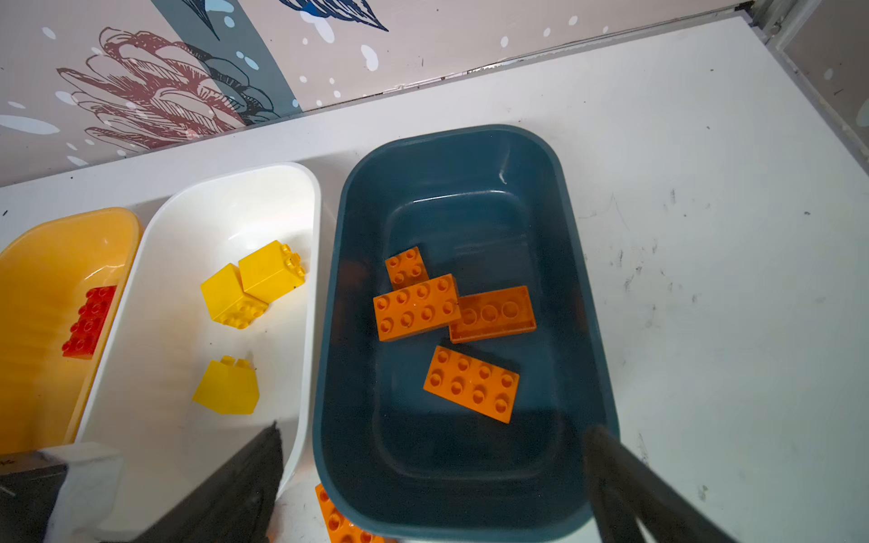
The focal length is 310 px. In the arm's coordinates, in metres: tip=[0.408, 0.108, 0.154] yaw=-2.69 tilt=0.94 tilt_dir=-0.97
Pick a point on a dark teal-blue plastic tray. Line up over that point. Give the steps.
Dark teal-blue plastic tray: at (577, 264)
Going straight down, the gripper lands at: (471, 435)
Error right in the picture: about 0.072 m
Error up in the picture: about 0.087 m
Picture right, in the arm's axes = (cos(yaw), sin(yaw)) = (cos(-2.69), sin(-2.69)) = (-0.900, -0.436)
Picture up, in the arm's axes = (-sin(yaw), cos(yaw)) = (0.436, -0.900)
Move = error right * picture right + error up * picture up = 0.072 * (-0.900, -0.436) + 0.087 * (0.436, -0.900) = (-0.027, -0.110) m
Target = tip + move = (0.408, 0.108) + (-0.027, -0.110) = (0.381, -0.002) m
Length of the move = sqrt((-0.027)^2 + (-0.110)^2) = 0.113 m
Lined up to begin with (within 0.02 m)? 0.113 >= 0.02, so no
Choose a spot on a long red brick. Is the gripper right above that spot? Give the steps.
Long red brick: at (90, 322)
Going straight down, the gripper lands at: (471, 435)
Error right in the picture: about -0.350 m
Error up in the picture: about 0.085 m
Picture right, in the arm's axes = (cos(yaw), sin(yaw)) = (cos(-2.69), sin(-2.69)) = (-0.900, -0.436)
Picture up, in the arm's axes = (-sin(yaw), cos(yaw)) = (0.436, -0.900)
Move = error right * picture right + error up * picture up = -0.350 * (-0.900, -0.436) + 0.085 * (0.436, -0.900) = (0.352, 0.076) m
Target = tip + move = (0.408, 0.108) + (0.352, 0.076) = (0.760, 0.184) m
Length of the move = sqrt(0.352^2 + 0.076^2) = 0.360 m
Lined up (within 0.02 m)? 0.360 >= 0.02, so no
